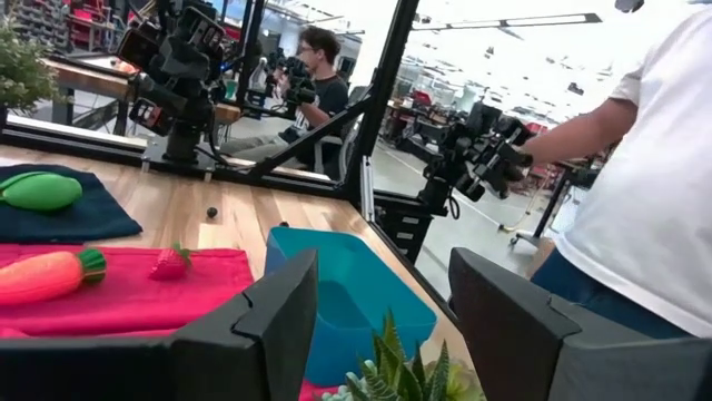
Q1. If the carrot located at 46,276 were pushed straight toward the strawberry located at 171,266, which way would it move from the camera's view, left or right?
A1. right

Q2. If one arm comes in from the left edge of the photo and another from the right, which arm is nearer to the carrot, right or left?
A2. left

